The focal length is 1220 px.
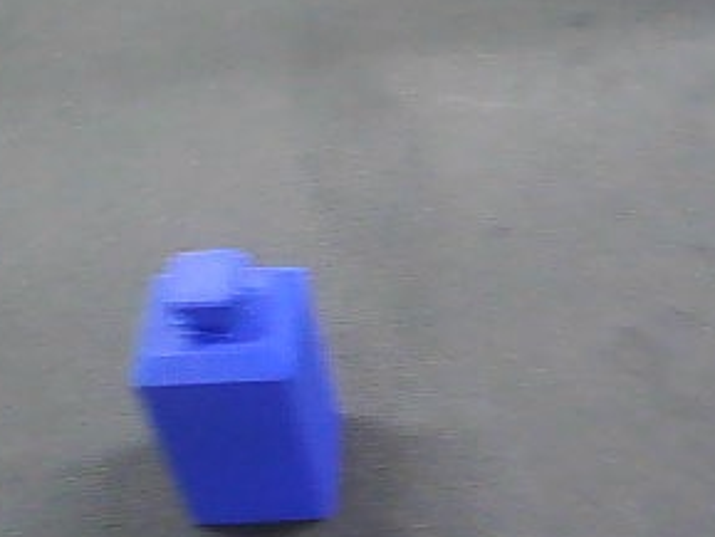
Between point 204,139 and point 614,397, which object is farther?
point 204,139

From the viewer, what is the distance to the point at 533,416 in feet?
1.308

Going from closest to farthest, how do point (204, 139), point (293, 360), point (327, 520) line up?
point (293, 360) < point (327, 520) < point (204, 139)

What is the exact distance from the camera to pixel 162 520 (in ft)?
1.272

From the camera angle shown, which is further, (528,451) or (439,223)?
(439,223)

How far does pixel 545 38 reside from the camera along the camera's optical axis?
0.562 metres

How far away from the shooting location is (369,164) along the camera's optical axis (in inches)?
20.11

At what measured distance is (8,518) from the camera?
39.7 cm

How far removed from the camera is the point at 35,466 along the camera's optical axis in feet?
1.351

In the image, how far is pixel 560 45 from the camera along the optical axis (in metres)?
0.557

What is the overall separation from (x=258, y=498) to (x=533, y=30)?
0.289 m

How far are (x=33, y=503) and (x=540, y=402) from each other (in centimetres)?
16.8

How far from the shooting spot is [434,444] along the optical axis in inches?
15.58

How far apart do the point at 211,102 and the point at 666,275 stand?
8.85 inches

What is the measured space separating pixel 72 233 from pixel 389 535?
0.202 meters

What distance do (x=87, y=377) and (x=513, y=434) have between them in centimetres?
15.3

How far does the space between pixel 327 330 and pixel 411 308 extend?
0.032m

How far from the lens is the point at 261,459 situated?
1.172 feet

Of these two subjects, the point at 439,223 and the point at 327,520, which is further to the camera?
the point at 439,223

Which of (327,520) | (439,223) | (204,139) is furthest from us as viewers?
(204,139)

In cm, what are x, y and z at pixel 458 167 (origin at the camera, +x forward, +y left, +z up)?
(50.2, -4.2, 4.1)

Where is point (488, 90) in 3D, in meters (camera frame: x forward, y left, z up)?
(0.538, -0.058, 0.078)

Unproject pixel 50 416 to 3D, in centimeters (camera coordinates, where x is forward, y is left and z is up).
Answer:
(42.7, 10.5, -5.1)
